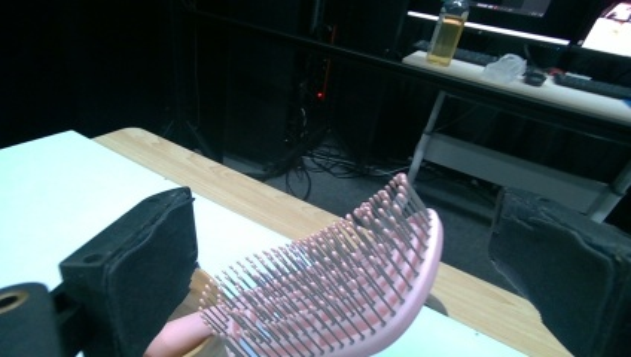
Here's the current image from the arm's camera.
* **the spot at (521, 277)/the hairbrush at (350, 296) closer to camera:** spot at (521, 277)
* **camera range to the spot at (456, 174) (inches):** 75.2
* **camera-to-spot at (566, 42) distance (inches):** 45.7
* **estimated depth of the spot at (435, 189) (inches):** 73.5
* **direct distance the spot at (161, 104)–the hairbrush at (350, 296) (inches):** 57.6
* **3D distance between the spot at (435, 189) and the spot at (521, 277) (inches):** 74.9
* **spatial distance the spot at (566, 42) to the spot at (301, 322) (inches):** 58.4
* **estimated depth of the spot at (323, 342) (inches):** 4.8
